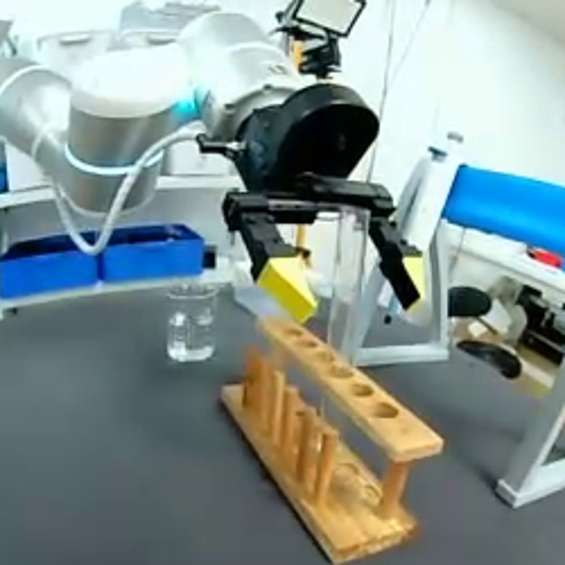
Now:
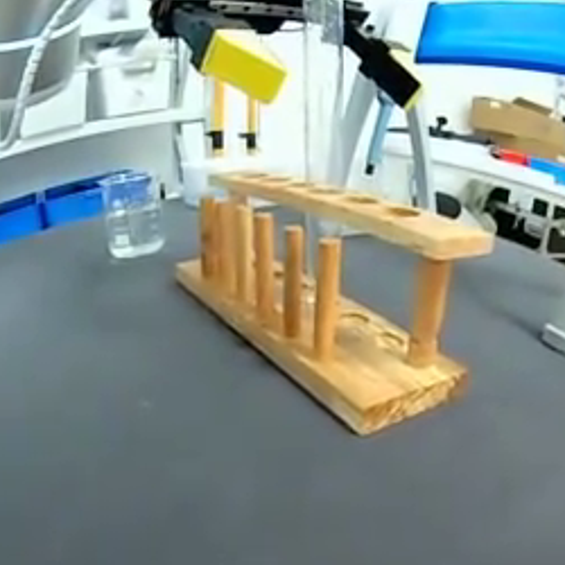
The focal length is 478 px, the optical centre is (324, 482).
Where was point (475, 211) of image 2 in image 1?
[507, 303]
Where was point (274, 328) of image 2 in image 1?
[289, 471]
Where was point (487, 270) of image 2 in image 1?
[468, 416]
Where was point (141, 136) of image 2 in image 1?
[202, 197]
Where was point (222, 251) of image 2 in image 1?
[259, 396]
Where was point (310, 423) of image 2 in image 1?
[302, 550]
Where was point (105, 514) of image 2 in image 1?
out of view
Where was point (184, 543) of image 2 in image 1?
out of view
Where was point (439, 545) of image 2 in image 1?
out of view
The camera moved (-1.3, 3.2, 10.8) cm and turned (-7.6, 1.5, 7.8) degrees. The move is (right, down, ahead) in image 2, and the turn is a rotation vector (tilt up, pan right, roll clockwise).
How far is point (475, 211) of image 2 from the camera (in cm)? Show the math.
Match in image 1: (507, 303)
Lens distortion: too large to triangulate
Estimated depth ~ 280.4 cm
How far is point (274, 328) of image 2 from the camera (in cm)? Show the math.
Match in image 1: (289, 471)
Lens distortion: too large to triangulate
Estimated depth ~ 25.3 cm
